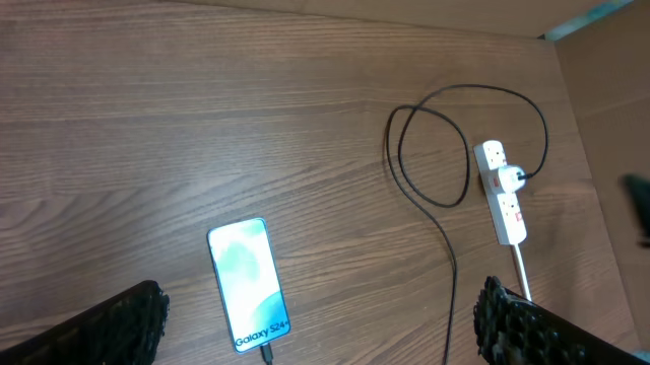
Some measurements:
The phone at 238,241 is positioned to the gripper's left.
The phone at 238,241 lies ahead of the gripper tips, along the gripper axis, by twenty-eight centimetres.
